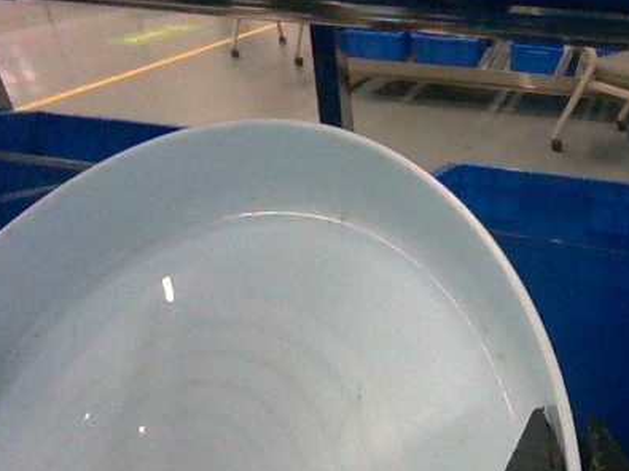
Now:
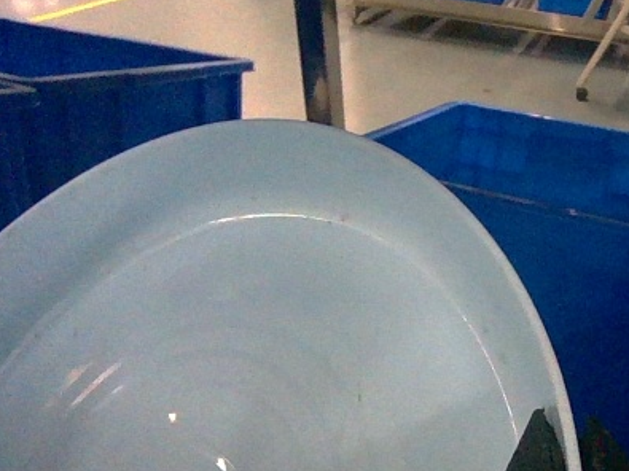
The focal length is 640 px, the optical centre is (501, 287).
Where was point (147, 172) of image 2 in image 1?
moved
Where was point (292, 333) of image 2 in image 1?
moved
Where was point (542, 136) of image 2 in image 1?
[528, 187]
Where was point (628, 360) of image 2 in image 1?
[612, 352]
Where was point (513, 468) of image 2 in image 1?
on the gripper
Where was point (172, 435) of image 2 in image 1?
moved
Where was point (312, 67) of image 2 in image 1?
hidden
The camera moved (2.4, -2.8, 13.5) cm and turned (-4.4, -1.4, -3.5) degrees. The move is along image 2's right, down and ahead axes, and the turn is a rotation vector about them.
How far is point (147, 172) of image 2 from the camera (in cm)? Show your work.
In image 1: it moved, so can't triangulate
Depth ~ 14.2 cm
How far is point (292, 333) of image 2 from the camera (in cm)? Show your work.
In image 1: it moved, so can't triangulate
Depth ~ 13.3 cm
